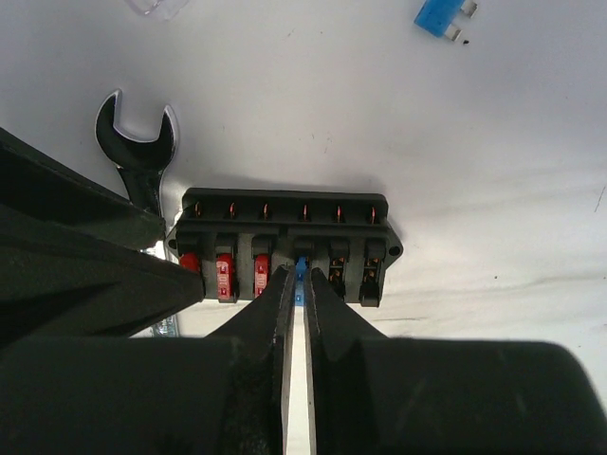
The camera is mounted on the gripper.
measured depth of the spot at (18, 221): 9.2 centimeters
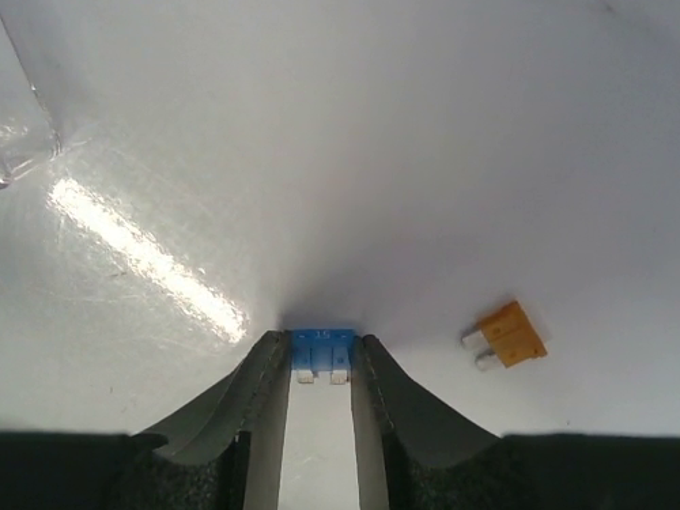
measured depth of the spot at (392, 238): 13.7 centimeters
